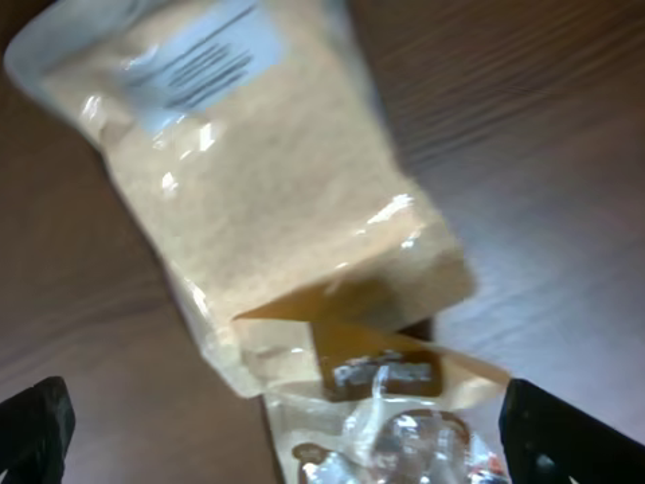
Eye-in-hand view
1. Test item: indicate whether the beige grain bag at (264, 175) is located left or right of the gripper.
Left
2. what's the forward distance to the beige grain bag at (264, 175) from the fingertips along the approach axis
138 millimetres
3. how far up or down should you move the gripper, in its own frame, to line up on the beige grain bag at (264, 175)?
Up: 11 millimetres
